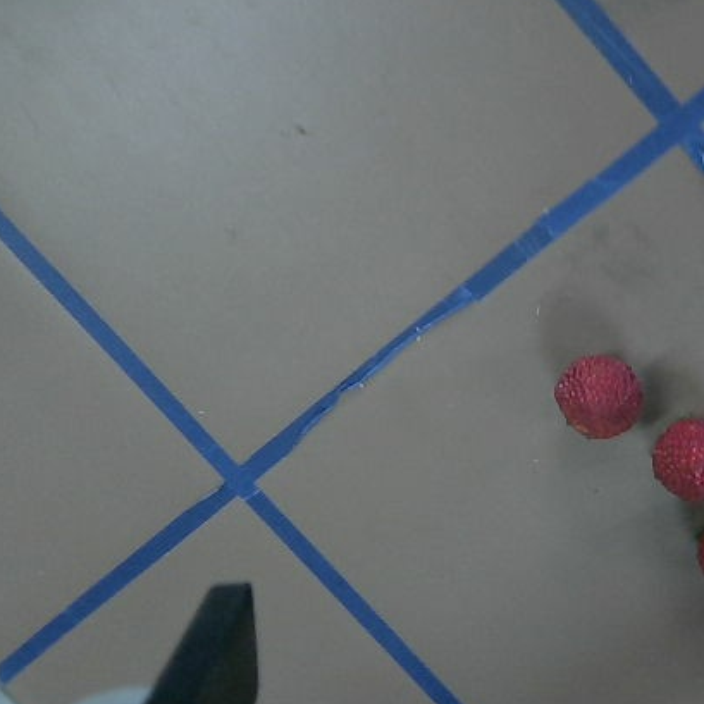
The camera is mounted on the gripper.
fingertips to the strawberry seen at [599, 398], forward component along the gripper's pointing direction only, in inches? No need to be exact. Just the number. 5
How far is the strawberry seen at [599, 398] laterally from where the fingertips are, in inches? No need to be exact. right by 2
